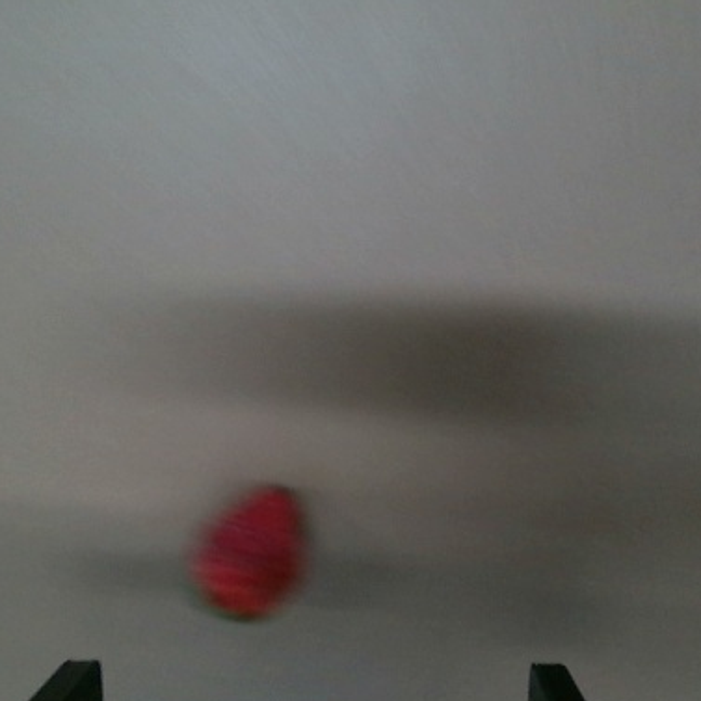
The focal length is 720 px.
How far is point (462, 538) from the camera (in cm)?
21.7
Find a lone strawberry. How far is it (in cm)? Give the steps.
Location: (255, 551)
Edges: (205, 599), (303, 511)
Span in pixels = √((303 - 205)² + (599 - 511)²) = 132 px
Physical span ≈ 3.8 cm
Depth = focal length · physical span / span in pixels = 720 · 3.8 / 132 = 20.7 cm
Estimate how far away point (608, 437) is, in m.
0.206
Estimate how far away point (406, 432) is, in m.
0.208
